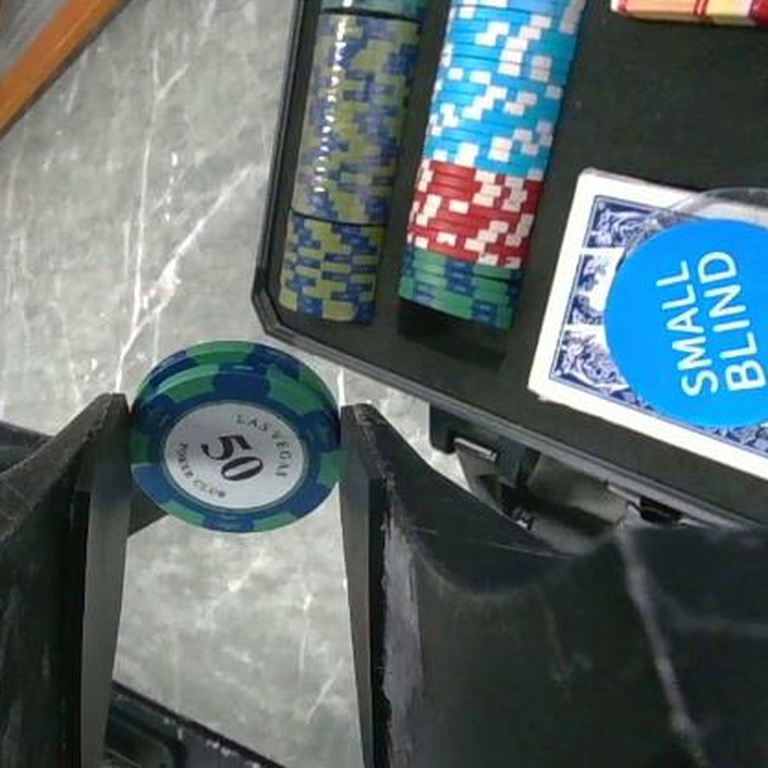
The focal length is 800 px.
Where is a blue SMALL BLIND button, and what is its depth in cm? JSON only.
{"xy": [722, 317], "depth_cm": 18.5}
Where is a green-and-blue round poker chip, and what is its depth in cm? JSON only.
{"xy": [234, 428], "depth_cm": 14.7}
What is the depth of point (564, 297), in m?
0.227
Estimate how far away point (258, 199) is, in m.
0.383
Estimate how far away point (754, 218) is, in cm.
18.6
